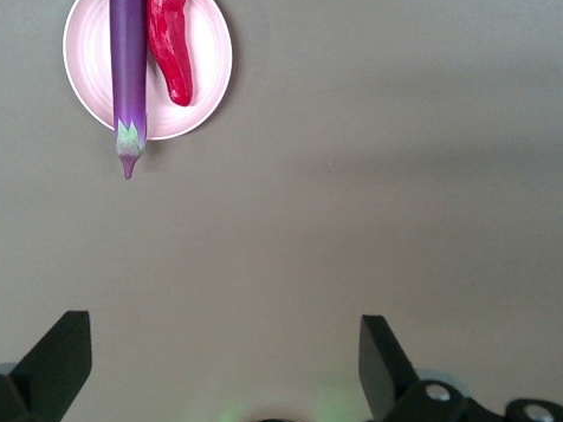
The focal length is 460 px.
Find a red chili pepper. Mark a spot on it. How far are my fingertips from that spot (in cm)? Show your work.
Where the fingertips would meet: at (225, 341), depth ≈ 16.4 cm
Red chili pepper: at (164, 8), depth ≈ 49.5 cm
Forward = object depth − fingertip depth = 49.5 − 16.4 = 33.1 cm
Right of the fingertips ≈ -8.6 cm
Down from the fingertips ≈ -23.5 cm
Total distance = √(forward² + right² + down²) = √(33.1² + (-8.6)² + (-23.5)²) = 41.5 cm
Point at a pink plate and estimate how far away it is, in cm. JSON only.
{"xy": [86, 30], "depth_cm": 54.2}
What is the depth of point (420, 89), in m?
0.545
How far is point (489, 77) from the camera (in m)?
0.537
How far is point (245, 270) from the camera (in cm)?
62.7
